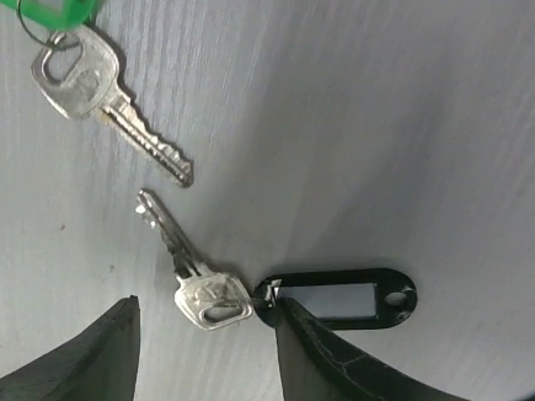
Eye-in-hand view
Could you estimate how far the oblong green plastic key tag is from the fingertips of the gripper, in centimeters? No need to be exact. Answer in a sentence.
Measured from the fingertips, the oblong green plastic key tag is 9 cm away.
